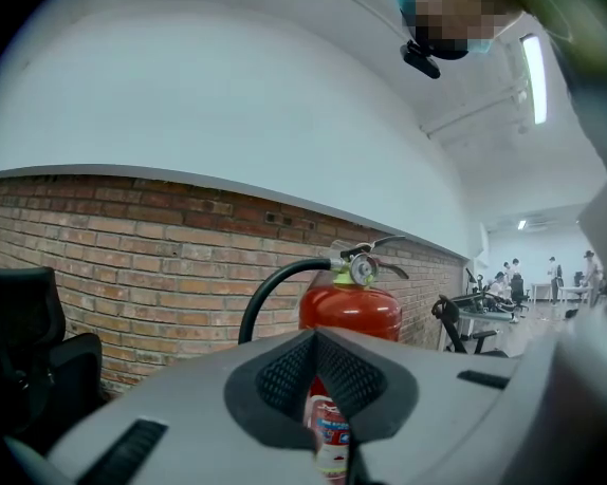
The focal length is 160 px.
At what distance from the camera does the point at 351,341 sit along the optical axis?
8.1 cm

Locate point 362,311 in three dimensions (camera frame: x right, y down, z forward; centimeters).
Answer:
(5.7, 6.7, 14.0)

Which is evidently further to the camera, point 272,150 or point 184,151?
point 272,150

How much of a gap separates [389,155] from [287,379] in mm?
1176

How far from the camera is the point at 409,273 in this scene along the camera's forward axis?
3.578ft

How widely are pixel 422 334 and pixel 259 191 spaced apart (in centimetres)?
176.7

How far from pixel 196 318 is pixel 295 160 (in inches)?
27.17

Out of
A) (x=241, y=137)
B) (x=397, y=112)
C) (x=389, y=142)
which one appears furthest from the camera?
(x=397, y=112)

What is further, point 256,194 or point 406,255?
point 406,255

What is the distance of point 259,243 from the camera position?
2.056 ft

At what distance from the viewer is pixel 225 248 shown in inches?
22.38

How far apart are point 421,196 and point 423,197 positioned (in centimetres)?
4.5

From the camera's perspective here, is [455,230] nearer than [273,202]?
No

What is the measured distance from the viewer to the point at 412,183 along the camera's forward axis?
3.248 feet

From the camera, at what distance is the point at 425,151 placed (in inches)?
49.12

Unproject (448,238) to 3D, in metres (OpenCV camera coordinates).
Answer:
(1.484, -0.058, 1.273)

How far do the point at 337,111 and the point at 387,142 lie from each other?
1.390 feet

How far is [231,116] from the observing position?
467mm

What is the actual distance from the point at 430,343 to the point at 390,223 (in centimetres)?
158.5

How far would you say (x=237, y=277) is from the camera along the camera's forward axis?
57.3cm

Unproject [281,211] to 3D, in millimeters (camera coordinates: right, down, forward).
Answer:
(-94, -133, 683)

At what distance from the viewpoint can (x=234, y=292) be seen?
0.559 m

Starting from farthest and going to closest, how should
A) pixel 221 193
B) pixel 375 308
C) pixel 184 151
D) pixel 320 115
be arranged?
pixel 320 115, pixel 221 193, pixel 184 151, pixel 375 308
